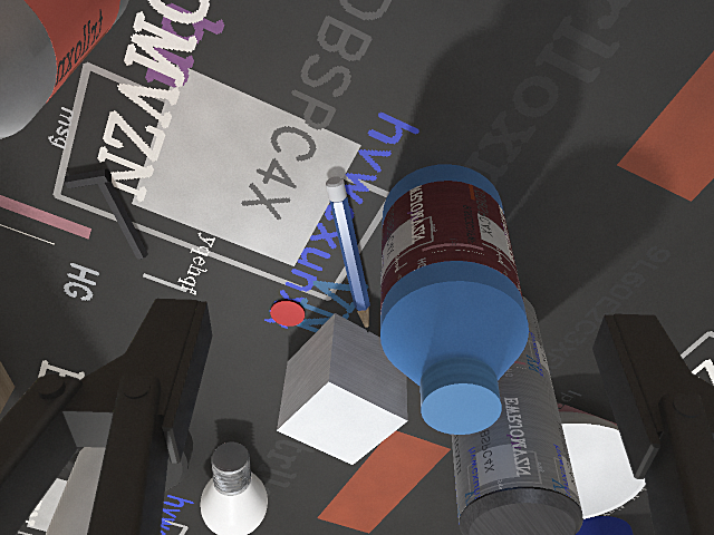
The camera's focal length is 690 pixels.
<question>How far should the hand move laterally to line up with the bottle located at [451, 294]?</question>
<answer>Maybe 0.025 metres to the right.</answer>
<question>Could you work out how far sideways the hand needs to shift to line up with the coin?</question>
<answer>Maybe 0.055 metres to the left.</answer>
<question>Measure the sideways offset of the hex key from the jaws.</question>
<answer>0.138 metres to the left to line up with the hex key.</answer>
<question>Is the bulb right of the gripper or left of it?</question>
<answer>Left, judging by the image.</answer>
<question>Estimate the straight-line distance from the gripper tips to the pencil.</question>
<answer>0.217 metres in a straight line.</answer>
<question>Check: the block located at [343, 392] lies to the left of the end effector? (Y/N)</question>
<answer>Y</answer>
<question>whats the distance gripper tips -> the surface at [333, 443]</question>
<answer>Roughly 0.267 metres.</answer>
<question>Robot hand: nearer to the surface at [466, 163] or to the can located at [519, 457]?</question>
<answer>closer: the can located at [519, 457]</answer>
